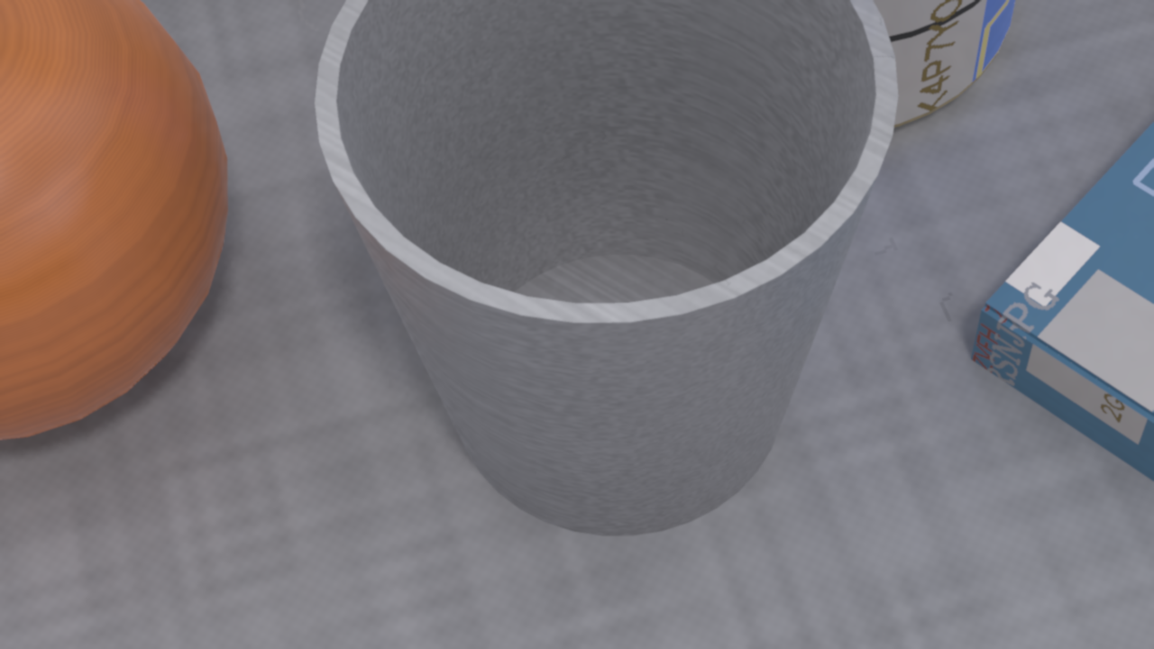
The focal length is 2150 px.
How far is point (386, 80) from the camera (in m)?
0.318
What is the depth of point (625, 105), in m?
0.351
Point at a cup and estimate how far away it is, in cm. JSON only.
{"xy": [609, 211], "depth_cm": 36.9}
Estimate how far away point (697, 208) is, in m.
0.363
